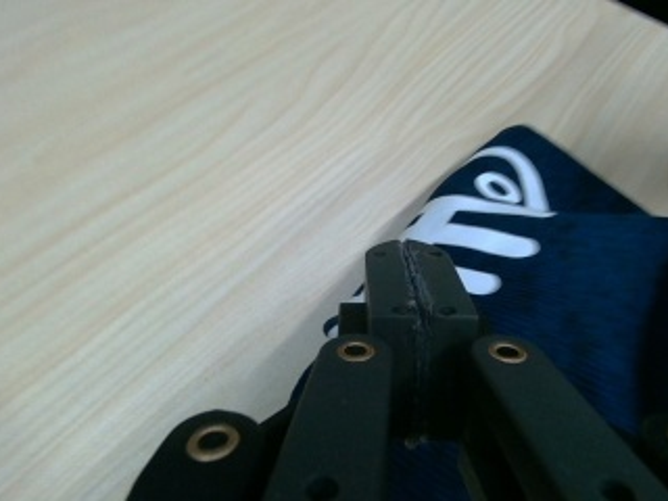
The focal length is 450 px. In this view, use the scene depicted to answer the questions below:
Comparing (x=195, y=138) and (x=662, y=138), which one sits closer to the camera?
(x=195, y=138)

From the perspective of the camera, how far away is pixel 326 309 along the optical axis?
0.210m

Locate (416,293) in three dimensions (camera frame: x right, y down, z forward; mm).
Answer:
(16, 8, 89)

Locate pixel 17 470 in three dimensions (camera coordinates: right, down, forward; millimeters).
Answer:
(-116, 81, 174)

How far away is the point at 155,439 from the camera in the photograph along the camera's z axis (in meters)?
0.180

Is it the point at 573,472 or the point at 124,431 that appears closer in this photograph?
the point at 573,472

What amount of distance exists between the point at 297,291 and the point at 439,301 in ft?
0.448

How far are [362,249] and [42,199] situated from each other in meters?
0.162

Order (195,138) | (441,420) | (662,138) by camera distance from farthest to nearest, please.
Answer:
1. (662,138)
2. (195,138)
3. (441,420)

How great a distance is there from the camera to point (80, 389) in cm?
18.9

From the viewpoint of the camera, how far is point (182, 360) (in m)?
0.196

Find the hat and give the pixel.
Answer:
(652, 303)

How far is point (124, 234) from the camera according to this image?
0.227m

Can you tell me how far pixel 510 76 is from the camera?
1.007ft

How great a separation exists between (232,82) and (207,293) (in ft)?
0.476

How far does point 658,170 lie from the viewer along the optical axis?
269 mm

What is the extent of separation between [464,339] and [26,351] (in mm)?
193

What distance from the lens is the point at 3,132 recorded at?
258 mm
